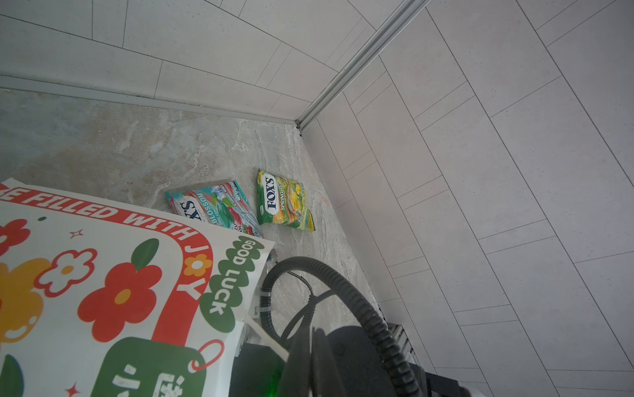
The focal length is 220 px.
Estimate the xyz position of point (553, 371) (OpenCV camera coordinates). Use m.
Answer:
(0.564, 0.338, 0.503)

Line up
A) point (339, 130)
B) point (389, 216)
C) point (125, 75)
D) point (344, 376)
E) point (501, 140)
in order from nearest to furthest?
1. point (344, 376)
2. point (125, 75)
3. point (501, 140)
4. point (389, 216)
5. point (339, 130)

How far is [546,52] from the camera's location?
43.1cm

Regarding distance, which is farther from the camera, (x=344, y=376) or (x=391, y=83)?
(x=391, y=83)

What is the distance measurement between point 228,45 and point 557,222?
759 mm

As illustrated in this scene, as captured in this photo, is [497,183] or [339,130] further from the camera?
[339,130]

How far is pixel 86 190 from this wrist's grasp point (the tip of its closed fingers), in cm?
40.2

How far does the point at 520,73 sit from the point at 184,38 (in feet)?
2.18

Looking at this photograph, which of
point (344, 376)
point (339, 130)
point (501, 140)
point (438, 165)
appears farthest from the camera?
point (339, 130)

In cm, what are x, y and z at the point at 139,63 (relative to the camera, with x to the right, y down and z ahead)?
(-30.4, -25.1, 40.3)

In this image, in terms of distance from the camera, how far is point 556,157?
445mm

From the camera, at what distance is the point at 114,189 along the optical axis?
0.35m

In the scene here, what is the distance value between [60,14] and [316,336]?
499mm

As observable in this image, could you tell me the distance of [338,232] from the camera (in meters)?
0.70

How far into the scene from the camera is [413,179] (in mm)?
618

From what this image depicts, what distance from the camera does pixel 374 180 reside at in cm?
69.0

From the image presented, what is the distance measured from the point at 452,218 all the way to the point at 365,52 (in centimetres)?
48.9

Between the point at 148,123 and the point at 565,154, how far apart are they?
81.7cm

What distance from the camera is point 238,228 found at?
45.0 cm

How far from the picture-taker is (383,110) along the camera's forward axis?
0.64 metres

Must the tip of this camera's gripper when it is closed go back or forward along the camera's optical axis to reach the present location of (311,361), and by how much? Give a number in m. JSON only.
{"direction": "back", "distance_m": 0.026}

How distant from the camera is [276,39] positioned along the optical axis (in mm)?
482

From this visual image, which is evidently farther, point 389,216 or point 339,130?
point 339,130

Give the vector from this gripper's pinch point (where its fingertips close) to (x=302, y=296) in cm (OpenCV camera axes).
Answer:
(-1.0, 13.3, 41.4)

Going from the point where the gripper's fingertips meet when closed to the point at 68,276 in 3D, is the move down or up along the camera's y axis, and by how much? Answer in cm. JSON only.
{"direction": "up", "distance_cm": 1.9}

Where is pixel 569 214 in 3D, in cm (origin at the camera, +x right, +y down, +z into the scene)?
(53.0, 0.6, 44.6)

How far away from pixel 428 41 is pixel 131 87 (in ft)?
2.20
